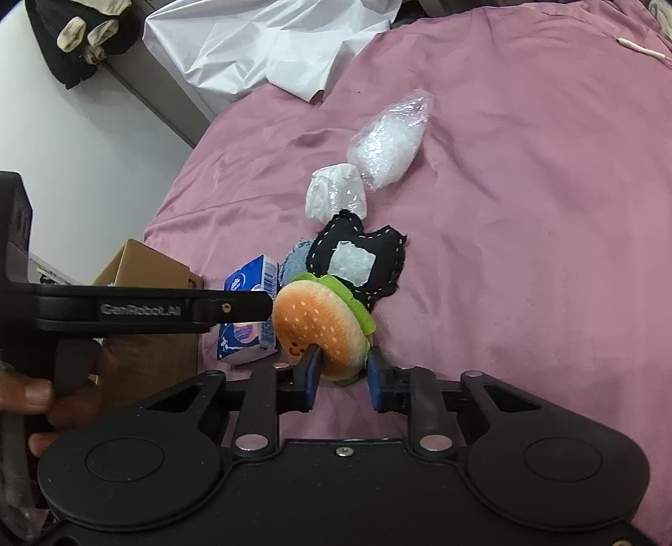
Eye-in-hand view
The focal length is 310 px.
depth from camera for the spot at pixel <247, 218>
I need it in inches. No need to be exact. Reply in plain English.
Measured from the camera, the spot at pixel <247, 218> is 12 inches away.
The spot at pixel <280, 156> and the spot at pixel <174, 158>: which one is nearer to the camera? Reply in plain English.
Comparing how far the spot at pixel <280, 156> and the spot at pixel <174, 158> are from the camera, the nearer is the spot at pixel <280, 156>.
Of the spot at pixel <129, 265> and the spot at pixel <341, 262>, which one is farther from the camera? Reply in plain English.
Between the spot at pixel <341, 262> and the spot at pixel <129, 265>, the greater distance from the camera belongs to the spot at pixel <129, 265>.
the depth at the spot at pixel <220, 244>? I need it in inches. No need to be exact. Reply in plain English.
Along the camera's viewing axis, the spot at pixel <220, 244> is 13 inches out.
